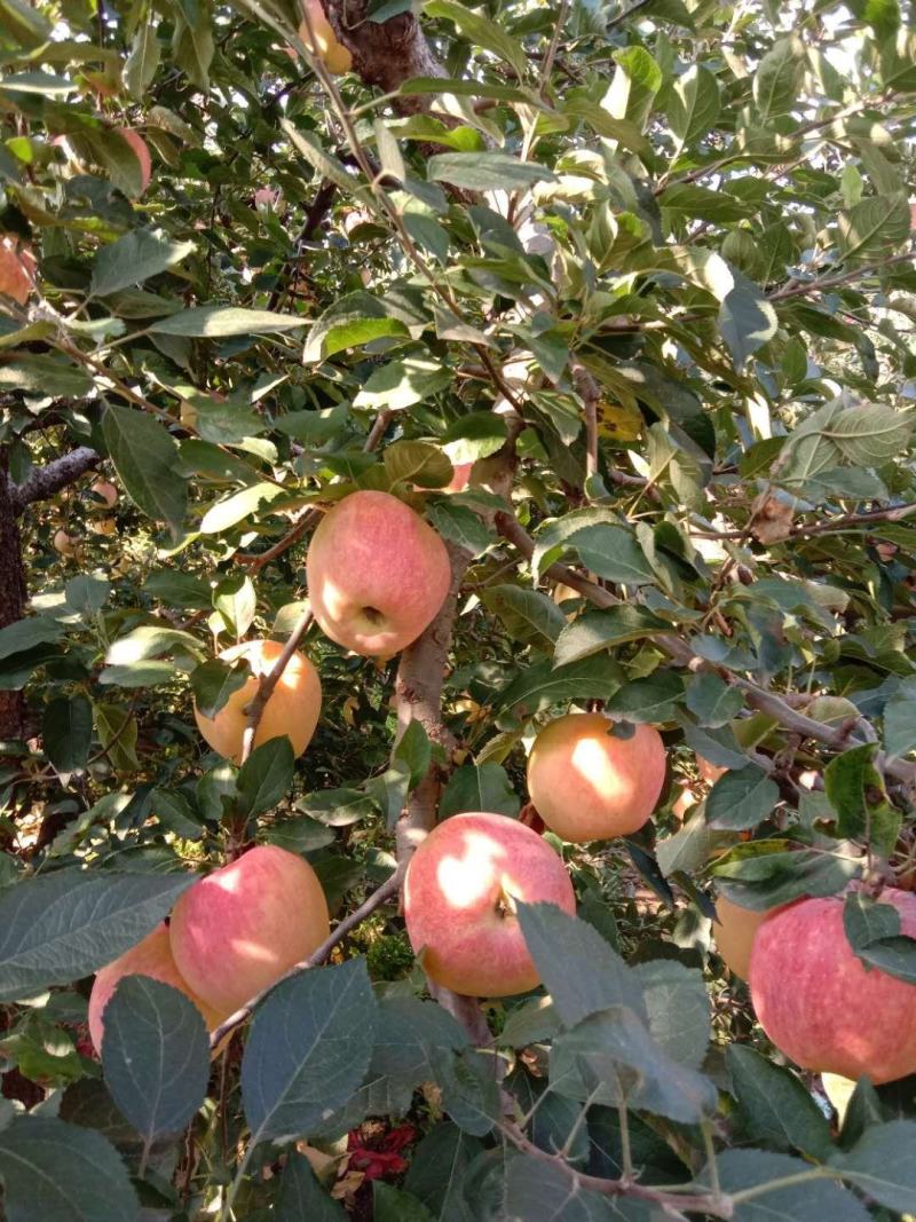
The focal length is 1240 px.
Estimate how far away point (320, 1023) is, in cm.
44.8
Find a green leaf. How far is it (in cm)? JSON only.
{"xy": [308, 1049], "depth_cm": 44.5}
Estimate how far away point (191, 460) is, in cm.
62.2
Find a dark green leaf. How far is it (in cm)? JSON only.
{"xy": [156, 1056], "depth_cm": 43.7}
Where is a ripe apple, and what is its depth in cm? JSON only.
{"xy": [480, 900], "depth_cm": 55.5}
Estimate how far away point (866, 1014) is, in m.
0.52
